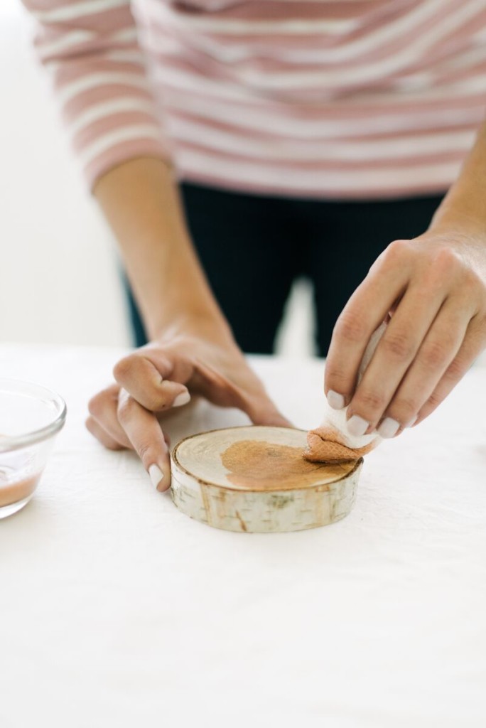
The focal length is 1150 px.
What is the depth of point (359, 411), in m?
0.60
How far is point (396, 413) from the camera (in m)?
0.60
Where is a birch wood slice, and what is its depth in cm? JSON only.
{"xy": [259, 480], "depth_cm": 58.8}
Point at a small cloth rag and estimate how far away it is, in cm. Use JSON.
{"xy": [337, 428], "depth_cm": 60.7}
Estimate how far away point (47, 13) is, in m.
0.81
